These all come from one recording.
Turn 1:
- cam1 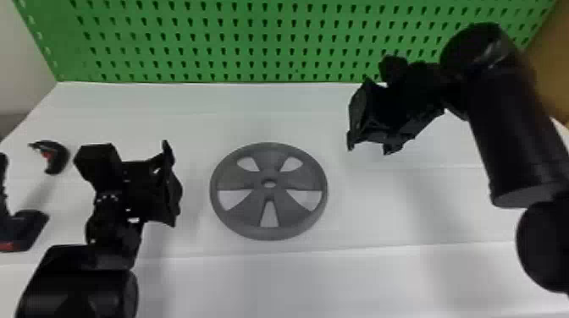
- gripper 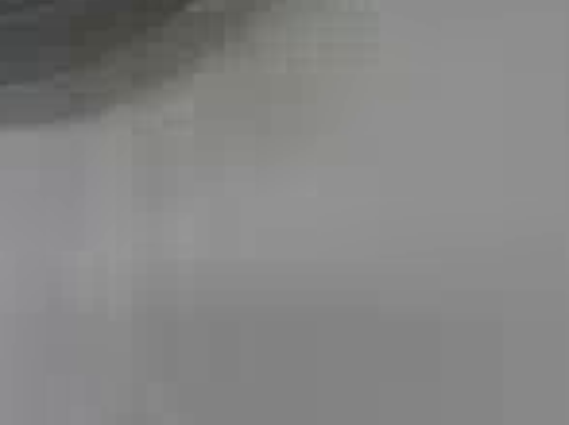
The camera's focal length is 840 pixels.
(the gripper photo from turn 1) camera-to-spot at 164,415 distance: 30 cm.
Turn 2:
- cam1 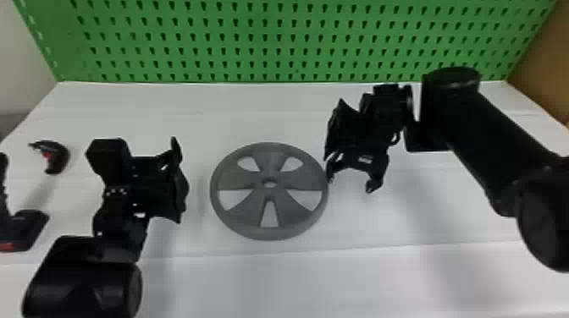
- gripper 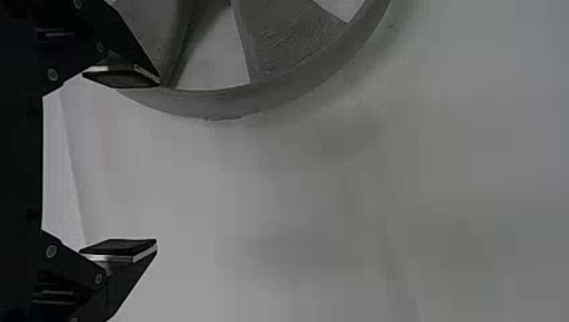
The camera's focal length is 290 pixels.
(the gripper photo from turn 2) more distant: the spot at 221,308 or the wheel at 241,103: The spot at 221,308.
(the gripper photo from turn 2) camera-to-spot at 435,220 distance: 23 cm.
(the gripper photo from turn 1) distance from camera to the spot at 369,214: 34 cm.
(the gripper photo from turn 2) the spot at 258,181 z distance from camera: 25 cm.
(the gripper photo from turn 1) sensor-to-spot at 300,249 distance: 33 cm.
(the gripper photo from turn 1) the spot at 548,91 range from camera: 37 cm.
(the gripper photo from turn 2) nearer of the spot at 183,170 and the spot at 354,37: The spot at 354,37.
